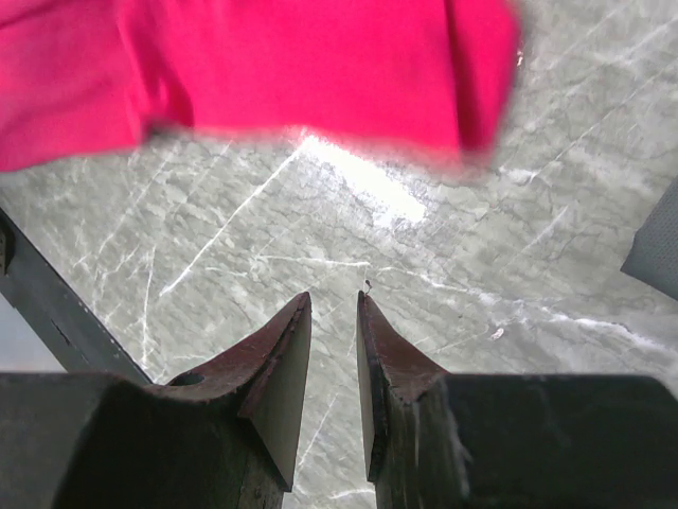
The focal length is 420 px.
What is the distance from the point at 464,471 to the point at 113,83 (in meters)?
0.389

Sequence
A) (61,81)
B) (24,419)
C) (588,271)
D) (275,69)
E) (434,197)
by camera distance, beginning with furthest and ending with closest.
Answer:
(61,81) → (275,69) → (434,197) → (588,271) → (24,419)

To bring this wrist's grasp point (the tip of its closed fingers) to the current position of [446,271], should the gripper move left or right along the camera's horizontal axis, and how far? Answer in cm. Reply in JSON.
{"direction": "right", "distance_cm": 6.0}

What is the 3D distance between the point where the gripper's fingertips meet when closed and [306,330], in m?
0.013

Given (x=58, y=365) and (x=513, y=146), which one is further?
(x=58, y=365)

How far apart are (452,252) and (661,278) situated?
92 millimetres

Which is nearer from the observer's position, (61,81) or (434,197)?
(434,197)

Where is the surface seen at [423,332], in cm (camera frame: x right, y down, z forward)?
(4.5, 4.7, 24.6)

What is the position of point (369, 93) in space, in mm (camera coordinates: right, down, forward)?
(11, -83, 217)

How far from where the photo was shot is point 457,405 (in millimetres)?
33

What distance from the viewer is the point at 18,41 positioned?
0.390 meters

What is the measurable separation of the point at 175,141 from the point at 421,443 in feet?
1.070

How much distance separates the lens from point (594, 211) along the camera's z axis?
186 millimetres

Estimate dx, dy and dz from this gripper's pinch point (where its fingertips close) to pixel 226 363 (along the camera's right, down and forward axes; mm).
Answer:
(-20, 5, -63)

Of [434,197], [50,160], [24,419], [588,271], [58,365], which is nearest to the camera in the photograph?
[24,419]

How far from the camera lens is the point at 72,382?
0.034 metres

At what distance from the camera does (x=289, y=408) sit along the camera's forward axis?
0.113 m

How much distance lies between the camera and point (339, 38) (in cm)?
22.0

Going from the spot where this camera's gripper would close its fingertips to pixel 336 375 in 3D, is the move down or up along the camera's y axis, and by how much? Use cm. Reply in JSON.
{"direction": "down", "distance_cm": 6.7}

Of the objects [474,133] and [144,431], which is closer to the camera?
[144,431]

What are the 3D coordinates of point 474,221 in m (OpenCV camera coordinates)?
(0.065, -0.016, 0.215)

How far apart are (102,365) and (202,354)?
0.185 metres

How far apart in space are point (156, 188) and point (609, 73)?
32.1 centimetres

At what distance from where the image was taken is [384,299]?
0.834 feet

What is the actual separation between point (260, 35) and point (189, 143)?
0.104m

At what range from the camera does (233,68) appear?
26.4cm

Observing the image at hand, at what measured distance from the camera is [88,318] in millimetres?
463
